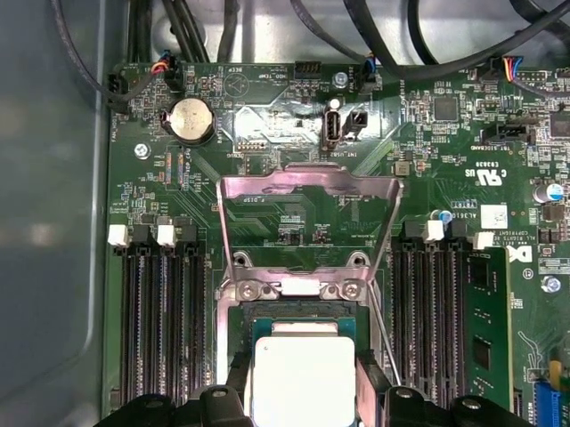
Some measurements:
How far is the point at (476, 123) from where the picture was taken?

17.3 centimetres

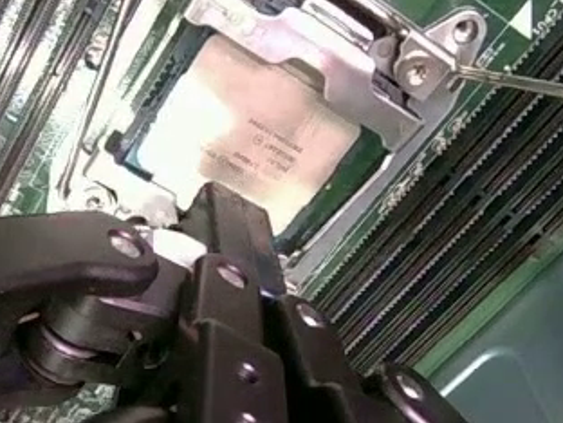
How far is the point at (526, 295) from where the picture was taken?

21.0 centimetres

